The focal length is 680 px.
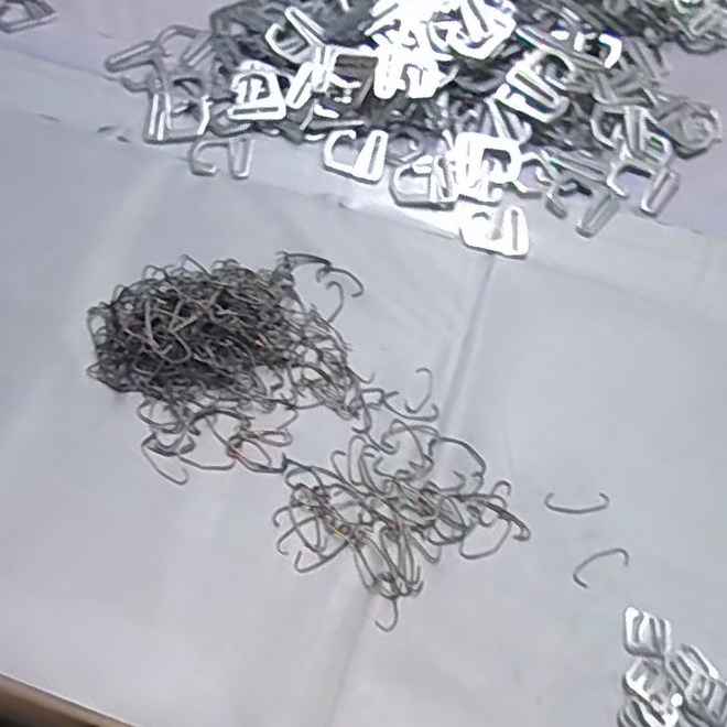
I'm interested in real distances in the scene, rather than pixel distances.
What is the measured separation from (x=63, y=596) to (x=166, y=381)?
0.142 metres

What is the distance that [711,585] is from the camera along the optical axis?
0.407 metres

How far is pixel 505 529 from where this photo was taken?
0.422m

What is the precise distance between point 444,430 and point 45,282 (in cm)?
30.2

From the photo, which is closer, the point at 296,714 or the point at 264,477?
the point at 296,714

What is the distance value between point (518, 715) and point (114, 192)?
1.513 feet

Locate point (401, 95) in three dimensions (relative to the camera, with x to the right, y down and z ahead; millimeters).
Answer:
(31, -220, 561)

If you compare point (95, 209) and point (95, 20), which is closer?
point (95, 209)

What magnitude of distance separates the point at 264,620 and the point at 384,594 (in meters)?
0.071

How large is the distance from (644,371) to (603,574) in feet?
0.473

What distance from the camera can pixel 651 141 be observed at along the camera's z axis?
22.29 inches

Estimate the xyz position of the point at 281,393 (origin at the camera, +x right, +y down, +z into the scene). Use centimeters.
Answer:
(-5.5, 2.0, 46.0)

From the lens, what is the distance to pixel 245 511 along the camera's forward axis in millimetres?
424

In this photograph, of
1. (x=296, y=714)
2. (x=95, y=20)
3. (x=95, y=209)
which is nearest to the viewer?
(x=296, y=714)

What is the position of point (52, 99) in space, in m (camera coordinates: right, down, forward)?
(-0.264, -0.224, 0.581)

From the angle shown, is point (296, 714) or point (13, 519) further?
point (13, 519)

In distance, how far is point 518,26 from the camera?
572mm

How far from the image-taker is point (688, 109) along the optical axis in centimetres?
58.2

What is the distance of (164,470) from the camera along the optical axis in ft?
1.423

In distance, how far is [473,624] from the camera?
1.298ft

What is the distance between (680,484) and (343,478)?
0.704ft

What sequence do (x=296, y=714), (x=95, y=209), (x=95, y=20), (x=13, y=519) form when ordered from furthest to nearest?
(x=95, y=20) → (x=95, y=209) → (x=13, y=519) → (x=296, y=714)

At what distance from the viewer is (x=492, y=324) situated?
48.8 centimetres
